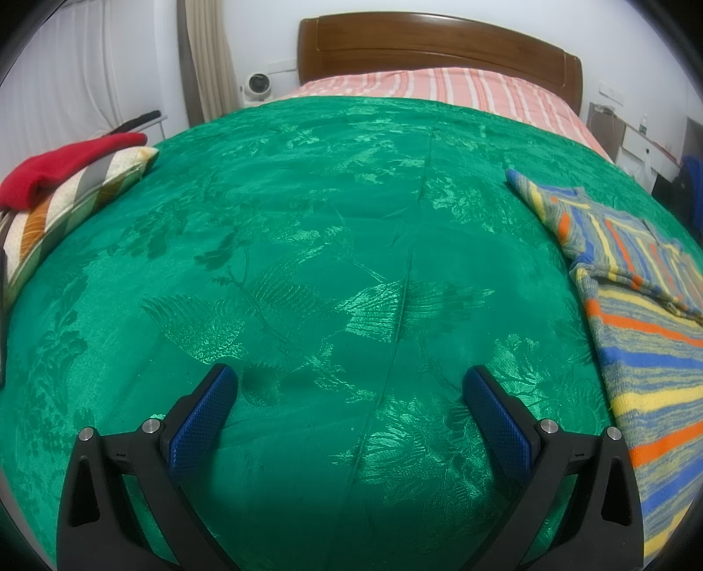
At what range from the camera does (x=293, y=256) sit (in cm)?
15.2

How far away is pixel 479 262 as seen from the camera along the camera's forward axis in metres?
0.146

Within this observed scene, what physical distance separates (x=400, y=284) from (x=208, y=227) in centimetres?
14.5

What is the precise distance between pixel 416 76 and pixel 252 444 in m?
1.638

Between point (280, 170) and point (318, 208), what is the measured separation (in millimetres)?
96

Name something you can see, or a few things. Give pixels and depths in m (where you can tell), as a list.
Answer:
- green bedspread [307, 264]: 0.147 m
- small striped sweater [646, 316]
- pink striped sheet [440, 87]: 1.026 m
- striped pillow [79, 198]
- red garment [62, 164]

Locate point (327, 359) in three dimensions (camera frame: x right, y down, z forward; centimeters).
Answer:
(-0.8, 3.0, 10.6)

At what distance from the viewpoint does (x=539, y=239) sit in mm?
167

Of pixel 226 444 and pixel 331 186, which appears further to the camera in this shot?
pixel 331 186

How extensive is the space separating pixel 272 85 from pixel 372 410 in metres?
2.329

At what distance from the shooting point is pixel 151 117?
4.519ft

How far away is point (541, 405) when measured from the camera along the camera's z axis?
0.084 m

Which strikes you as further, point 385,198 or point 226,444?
point 385,198

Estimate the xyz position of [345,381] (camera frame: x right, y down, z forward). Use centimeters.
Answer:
(-0.1, 3.7, 9.9)

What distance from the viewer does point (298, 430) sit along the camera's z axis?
0.086 meters

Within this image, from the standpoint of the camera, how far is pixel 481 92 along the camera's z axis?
939 mm

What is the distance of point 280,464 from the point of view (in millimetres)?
76

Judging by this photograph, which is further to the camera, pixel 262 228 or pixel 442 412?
pixel 262 228
